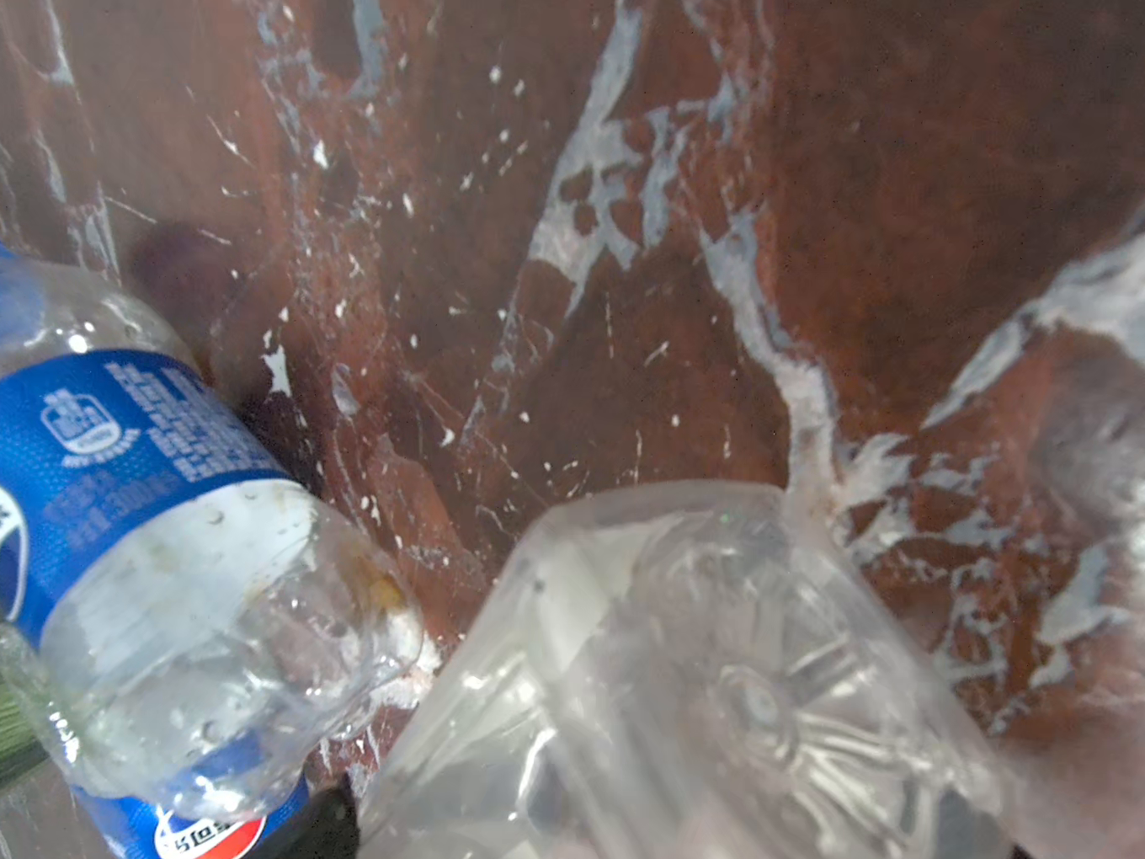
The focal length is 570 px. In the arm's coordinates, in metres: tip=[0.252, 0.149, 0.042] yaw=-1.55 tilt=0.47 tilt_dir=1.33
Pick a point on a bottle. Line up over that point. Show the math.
Bottle: at (214, 616)
Going straight down, the gripper lands at: (691, 688)
Offset right in the image ≈ -0.078 m
Offset up in the image ≈ 0.023 m
Image right, in the arm's axes = (cos(yaw), sin(yaw)) = (cos(-1.55), sin(-1.55)) = (0.021, -1.000)
Image up, in the arm's axes = (-sin(yaw), cos(yaw)) = (1.000, 0.021)
Move = offset right × image right + offset up × image up = -0.078 × (0.021, -1.000) + 0.023 × (1.000, 0.021) = (0.021, 0.078) m
Target = tip + move = (0.252, 0.149) + (0.021, 0.078) = (0.273, 0.227) m
Distance to move = √(0.021² + 0.078²) = 0.081 m
Already lined up (within 0.02 m)? 0.081 ≥ 0.02, so no
